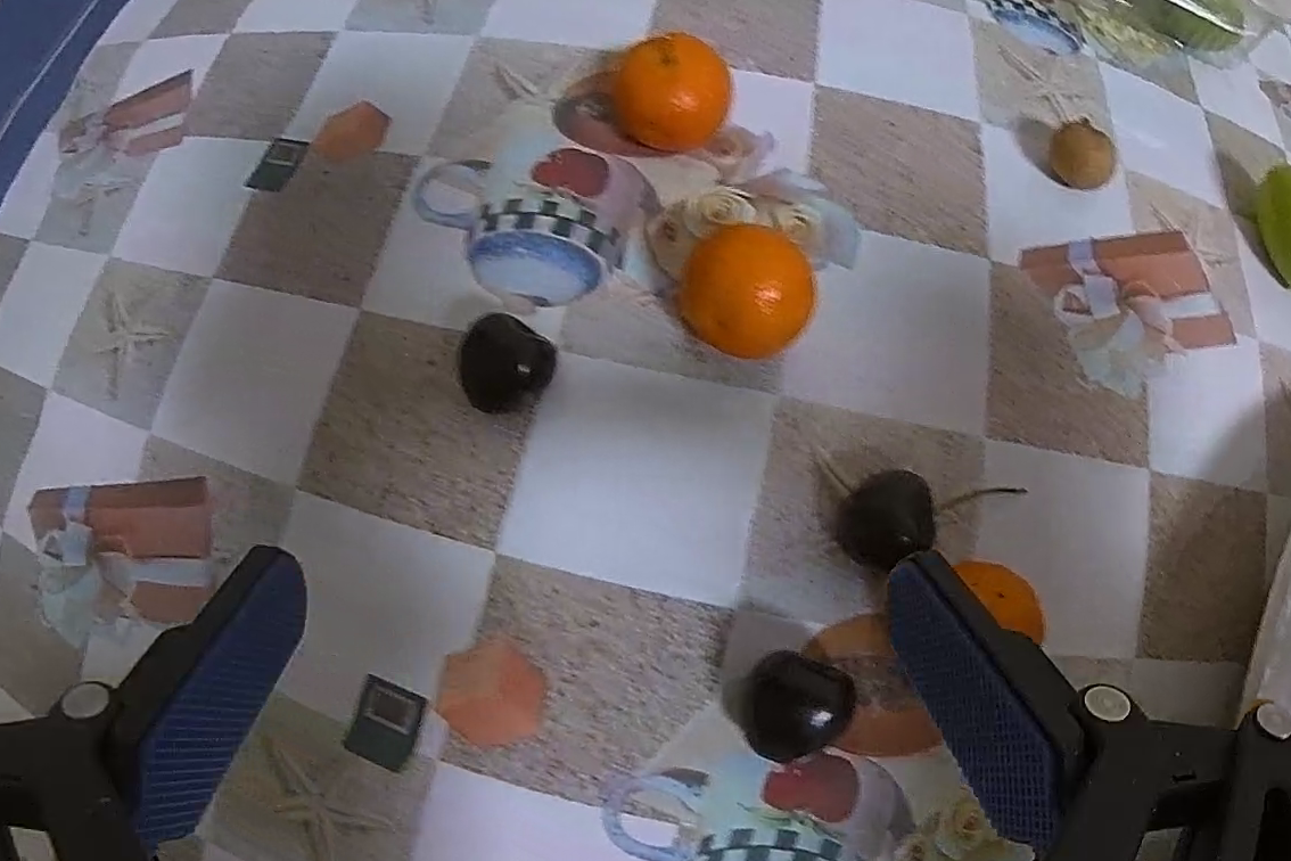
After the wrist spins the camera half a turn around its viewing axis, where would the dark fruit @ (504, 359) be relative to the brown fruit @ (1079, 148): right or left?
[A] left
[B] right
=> [B]
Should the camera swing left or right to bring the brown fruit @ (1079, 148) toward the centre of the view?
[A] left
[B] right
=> [B]
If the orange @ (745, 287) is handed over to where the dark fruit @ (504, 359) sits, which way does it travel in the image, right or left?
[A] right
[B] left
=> [B]
